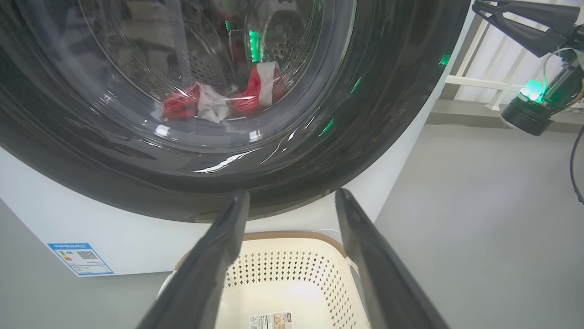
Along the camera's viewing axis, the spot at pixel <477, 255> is 0.616 m out.
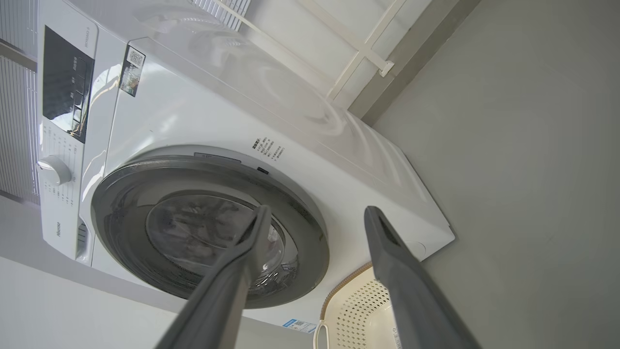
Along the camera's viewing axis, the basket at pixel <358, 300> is 0.662 m out.
